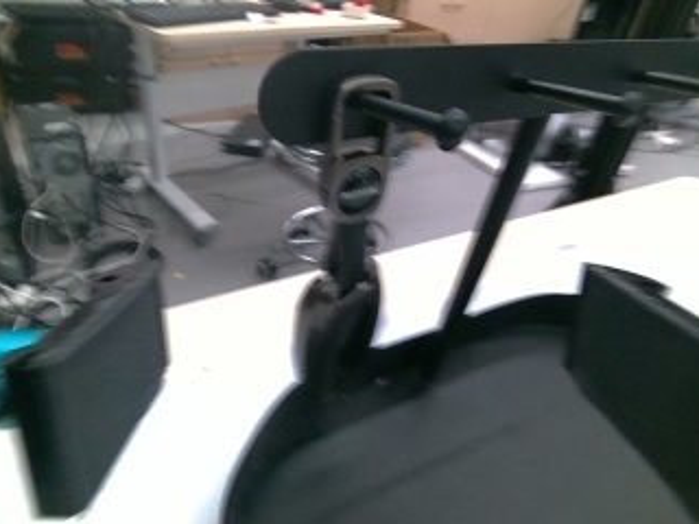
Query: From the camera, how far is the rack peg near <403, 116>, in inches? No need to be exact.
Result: Around 5 inches.
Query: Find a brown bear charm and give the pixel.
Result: Not in this picture.
